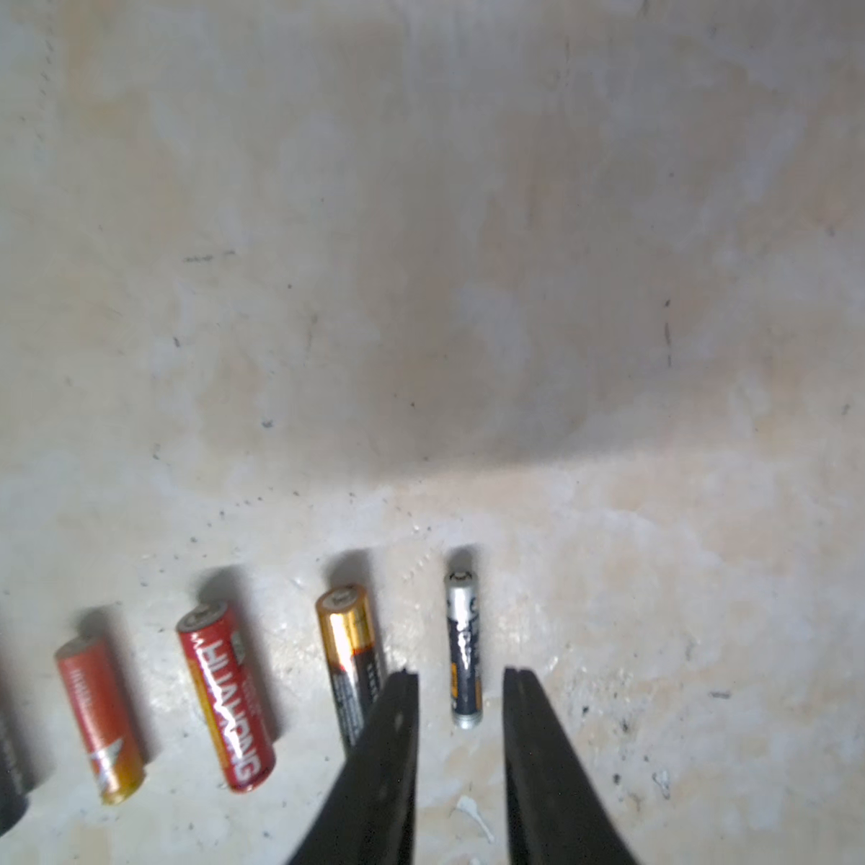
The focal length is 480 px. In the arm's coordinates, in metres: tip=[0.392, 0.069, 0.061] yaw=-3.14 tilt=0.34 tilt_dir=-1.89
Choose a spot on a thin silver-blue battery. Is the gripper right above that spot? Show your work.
Thin silver-blue battery: at (462, 651)
Where the gripper would land: (438, 592)
Offset right in the picture ≈ 0.007 m
Offset up in the picture ≈ -0.015 m
Picture right, in the arm's axes = (cos(yaw), sin(yaw)) = (cos(-3.14), sin(-3.14)) = (-1.000, -0.002)
Picture up, in the arm's axes = (-sin(yaw), cos(yaw)) = (0.002, -1.000)
Move = offset right * picture right + offset up * picture up = 0.007 * (-1.000, -0.002) + (-0.015) * (0.002, -1.000) = (-0.007, 0.015) m
Goal = tip + move = (0.392, 0.069) + (-0.007, 0.015) = (0.385, 0.084) m
Distance to move = sqrt((-0.007)^2 + 0.015^2) = 0.017 m
Lined up (within 0.02 m)? 0.017 < 0.02, so yes
